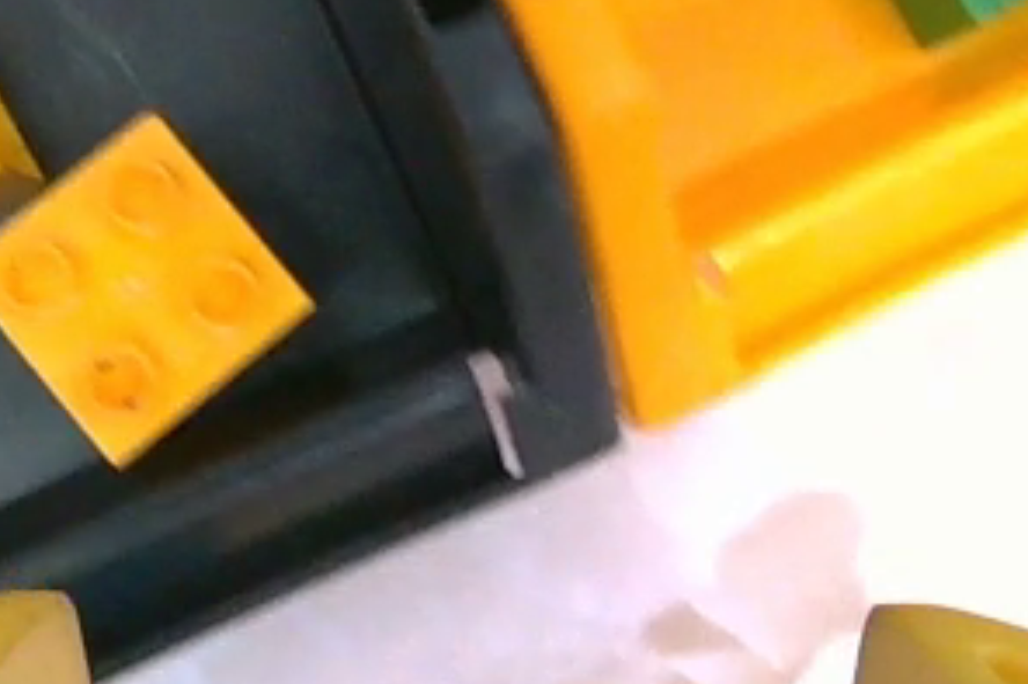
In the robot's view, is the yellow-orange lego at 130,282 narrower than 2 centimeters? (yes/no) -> no
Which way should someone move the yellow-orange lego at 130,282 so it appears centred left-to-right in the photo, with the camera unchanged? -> right
